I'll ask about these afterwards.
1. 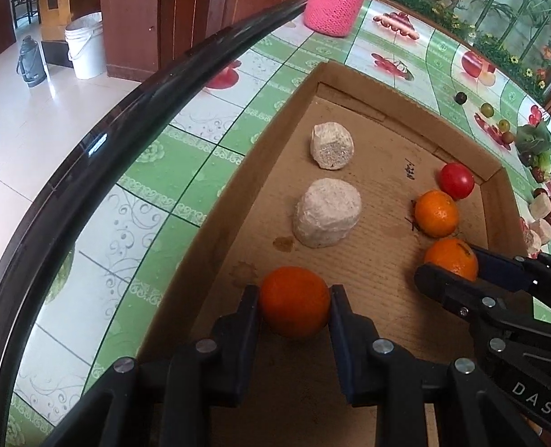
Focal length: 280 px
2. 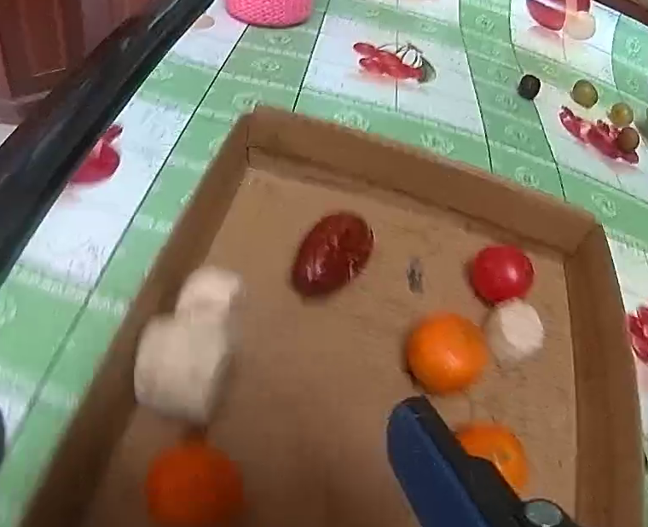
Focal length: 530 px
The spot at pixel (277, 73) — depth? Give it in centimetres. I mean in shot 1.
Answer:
About 23.9 centimetres
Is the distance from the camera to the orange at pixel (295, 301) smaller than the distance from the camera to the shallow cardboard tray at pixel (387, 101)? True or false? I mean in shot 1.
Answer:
True
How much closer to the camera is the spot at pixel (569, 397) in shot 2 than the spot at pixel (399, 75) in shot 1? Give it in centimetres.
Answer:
7.9 centimetres
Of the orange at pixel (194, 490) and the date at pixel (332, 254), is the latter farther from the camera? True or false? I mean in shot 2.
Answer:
True
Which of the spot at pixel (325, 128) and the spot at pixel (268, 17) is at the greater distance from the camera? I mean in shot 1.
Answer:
The spot at pixel (268, 17)
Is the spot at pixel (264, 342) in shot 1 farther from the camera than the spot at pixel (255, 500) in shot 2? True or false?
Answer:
False
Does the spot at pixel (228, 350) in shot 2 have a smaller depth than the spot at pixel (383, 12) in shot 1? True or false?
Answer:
True
